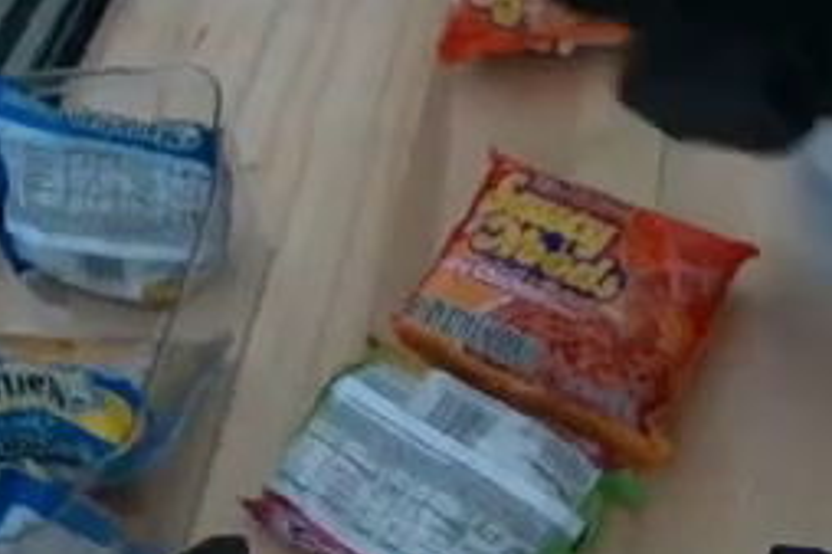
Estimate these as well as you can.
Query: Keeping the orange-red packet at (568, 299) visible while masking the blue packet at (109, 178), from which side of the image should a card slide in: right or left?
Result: left
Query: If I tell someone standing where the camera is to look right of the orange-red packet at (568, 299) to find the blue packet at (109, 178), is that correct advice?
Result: no
